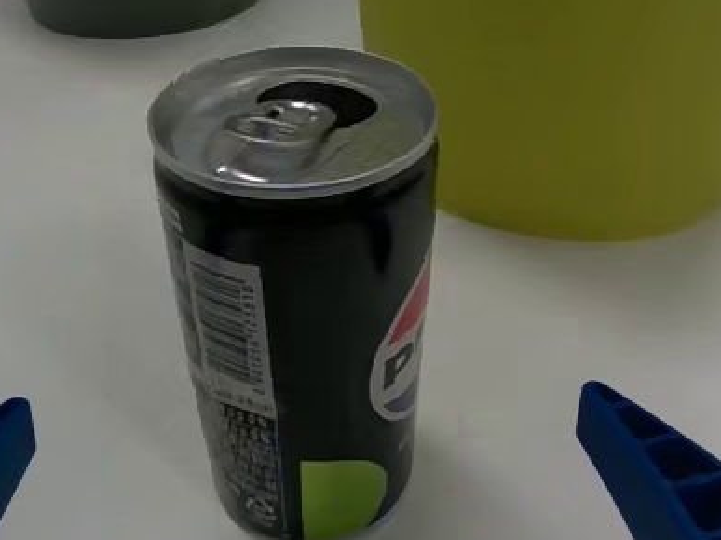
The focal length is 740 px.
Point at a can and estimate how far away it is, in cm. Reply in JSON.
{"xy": [299, 226], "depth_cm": 11.5}
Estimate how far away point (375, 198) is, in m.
0.12
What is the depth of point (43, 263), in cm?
25.9
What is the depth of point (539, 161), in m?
0.25
